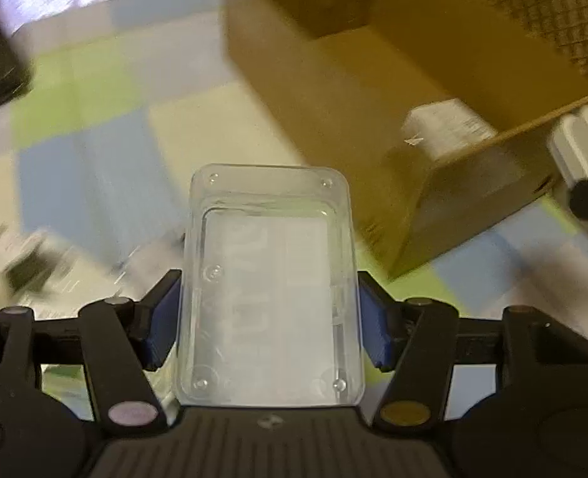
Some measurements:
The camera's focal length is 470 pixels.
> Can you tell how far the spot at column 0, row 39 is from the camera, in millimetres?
412 millimetres
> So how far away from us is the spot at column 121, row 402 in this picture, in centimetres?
7 centimetres
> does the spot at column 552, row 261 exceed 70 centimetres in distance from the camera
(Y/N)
N
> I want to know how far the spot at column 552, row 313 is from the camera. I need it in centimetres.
34 centimetres
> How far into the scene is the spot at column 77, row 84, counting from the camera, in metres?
0.47 metres
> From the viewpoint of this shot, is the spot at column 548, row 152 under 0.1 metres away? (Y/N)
N
